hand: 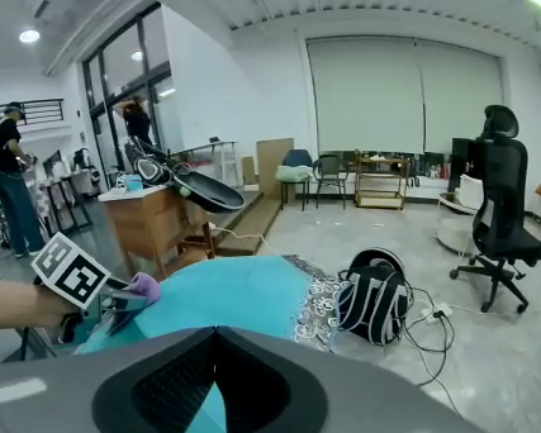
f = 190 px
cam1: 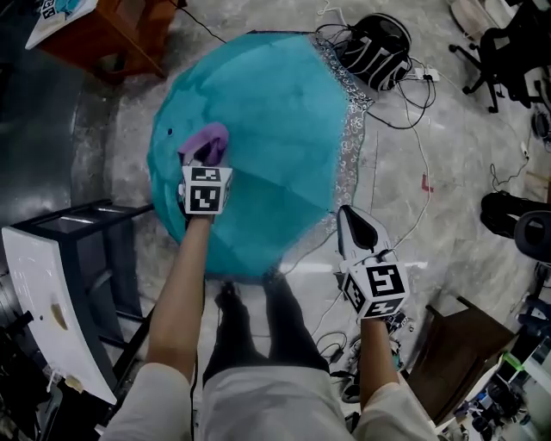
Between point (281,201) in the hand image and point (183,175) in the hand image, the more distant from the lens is point (281,201) in the hand image.
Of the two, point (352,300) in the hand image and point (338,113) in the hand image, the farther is point (338,113) in the hand image.
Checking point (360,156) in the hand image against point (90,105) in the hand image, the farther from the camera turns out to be point (90,105) in the hand image.
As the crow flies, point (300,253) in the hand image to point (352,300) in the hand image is eighty-nine centimetres.
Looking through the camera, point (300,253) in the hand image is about one hundred seventy-two centimetres away.
